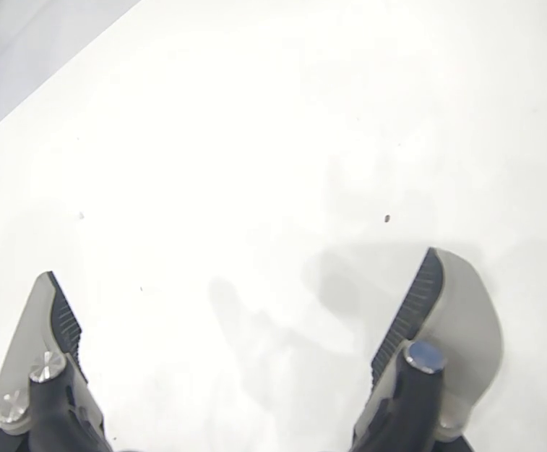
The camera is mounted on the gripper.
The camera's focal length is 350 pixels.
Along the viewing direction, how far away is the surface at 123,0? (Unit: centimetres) 157.2 centimetres
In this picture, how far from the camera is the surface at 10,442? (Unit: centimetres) 6.0 centimetres
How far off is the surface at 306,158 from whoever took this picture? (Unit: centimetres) 21.1 centimetres
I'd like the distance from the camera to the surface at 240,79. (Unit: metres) 0.246 metres
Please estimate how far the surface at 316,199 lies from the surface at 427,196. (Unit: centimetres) 5.4 centimetres
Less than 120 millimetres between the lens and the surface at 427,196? nope
